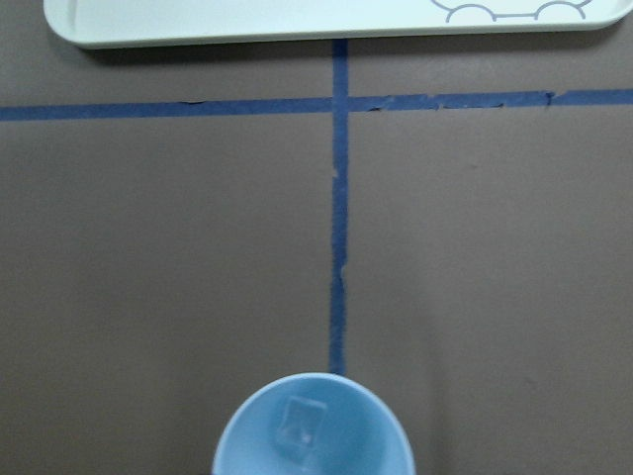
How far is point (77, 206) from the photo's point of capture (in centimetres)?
28.7

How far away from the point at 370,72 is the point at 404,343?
0.167 metres

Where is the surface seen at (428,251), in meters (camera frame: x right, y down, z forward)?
(0.065, 0.009, 0.267)

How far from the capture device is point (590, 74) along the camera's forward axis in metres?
0.278

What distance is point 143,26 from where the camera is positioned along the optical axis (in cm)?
30.2

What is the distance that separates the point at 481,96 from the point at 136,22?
0.228 metres

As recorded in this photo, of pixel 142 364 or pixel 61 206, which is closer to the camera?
pixel 142 364

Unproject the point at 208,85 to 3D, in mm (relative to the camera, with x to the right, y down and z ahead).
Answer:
(-70, -97, 294)

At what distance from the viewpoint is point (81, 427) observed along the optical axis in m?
0.264

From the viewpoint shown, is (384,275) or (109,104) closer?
(384,275)

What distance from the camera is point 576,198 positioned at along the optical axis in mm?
266

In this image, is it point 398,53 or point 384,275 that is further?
point 398,53

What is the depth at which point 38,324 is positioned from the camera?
0.276m

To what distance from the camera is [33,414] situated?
26.7 cm

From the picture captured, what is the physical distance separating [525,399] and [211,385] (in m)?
0.176

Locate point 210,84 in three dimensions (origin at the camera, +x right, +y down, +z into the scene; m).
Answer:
(-0.069, -0.097, 0.294)

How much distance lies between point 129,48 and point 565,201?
0.291m

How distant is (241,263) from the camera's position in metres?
0.274

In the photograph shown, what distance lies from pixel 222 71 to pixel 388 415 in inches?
9.04

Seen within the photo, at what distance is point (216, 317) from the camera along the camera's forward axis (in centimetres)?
26.9

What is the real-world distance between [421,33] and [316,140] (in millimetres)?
95
